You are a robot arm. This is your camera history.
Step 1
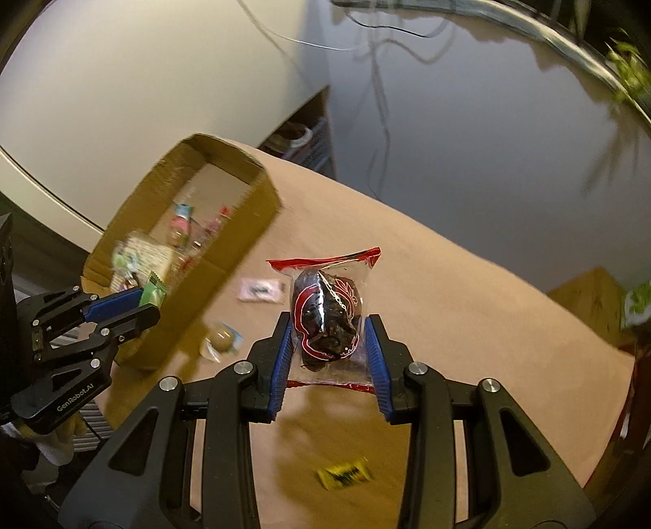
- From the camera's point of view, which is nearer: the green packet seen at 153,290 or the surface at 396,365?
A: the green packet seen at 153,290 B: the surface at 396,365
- B: the surface at 396,365
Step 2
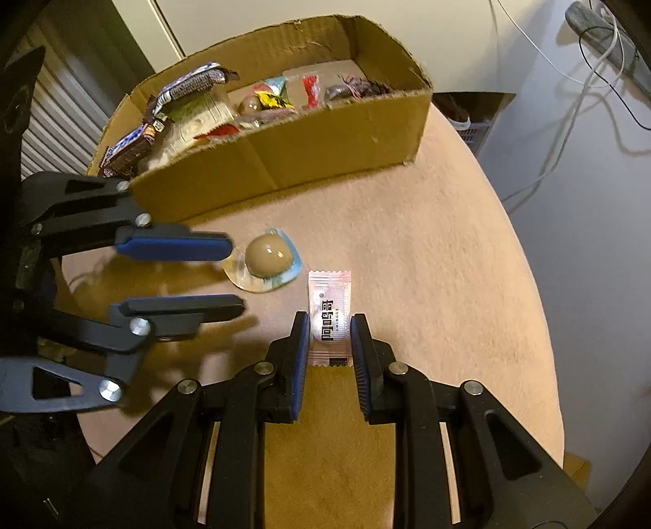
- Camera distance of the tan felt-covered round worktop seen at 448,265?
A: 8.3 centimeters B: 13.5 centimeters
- B: 13.5 centimeters
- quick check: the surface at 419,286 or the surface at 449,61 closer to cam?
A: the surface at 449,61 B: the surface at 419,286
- B: the surface at 419,286
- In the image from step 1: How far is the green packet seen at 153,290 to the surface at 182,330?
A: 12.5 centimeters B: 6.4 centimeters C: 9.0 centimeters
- C: 9.0 centimeters
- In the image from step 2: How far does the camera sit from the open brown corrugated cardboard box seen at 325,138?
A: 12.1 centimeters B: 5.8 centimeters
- A: 12.1 centimeters
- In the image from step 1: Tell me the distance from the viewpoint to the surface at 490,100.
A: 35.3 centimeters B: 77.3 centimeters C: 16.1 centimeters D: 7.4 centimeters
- A: 35.3 centimeters
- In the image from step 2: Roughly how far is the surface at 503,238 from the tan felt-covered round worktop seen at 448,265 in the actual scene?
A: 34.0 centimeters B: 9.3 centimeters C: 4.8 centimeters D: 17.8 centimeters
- C: 4.8 centimeters
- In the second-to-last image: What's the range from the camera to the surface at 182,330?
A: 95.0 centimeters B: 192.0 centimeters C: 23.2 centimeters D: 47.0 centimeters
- C: 23.2 centimeters
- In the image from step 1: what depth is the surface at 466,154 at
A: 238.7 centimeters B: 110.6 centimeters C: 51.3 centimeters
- C: 51.3 centimeters
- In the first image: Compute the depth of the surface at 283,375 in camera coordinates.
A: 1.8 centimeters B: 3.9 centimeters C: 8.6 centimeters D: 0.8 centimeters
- C: 8.6 centimeters
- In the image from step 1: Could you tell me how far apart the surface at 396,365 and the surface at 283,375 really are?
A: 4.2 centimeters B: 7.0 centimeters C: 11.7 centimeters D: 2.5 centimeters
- A: 4.2 centimeters
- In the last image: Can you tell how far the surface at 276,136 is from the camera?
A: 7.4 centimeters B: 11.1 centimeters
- B: 11.1 centimeters
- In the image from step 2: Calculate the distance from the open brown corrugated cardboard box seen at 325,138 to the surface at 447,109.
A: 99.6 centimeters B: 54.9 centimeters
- B: 54.9 centimeters
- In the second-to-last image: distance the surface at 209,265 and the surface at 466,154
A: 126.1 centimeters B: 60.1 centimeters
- B: 60.1 centimeters
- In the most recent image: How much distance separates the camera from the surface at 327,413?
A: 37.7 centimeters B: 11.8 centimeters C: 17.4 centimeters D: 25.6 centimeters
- B: 11.8 centimeters
